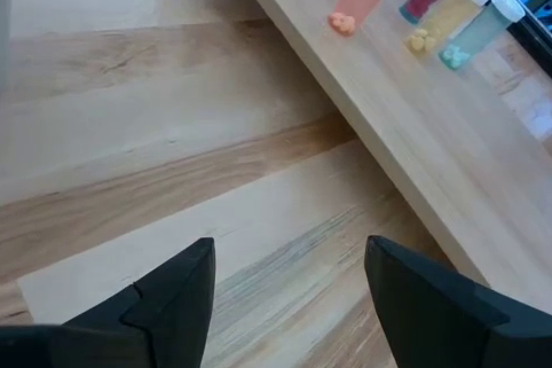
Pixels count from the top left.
Prompt: How far laterally do the gripper fingers have to travel to be aligned with the pink bottle near (353, 0) (cm)? Roughly is fine.
Response: 6cm right.

Prompt: How far forward along the tool axis does the pink bottle near (353, 0) sit relative to the gripper's fingertips (cm)? Roughly is fine.
Response: 20cm.

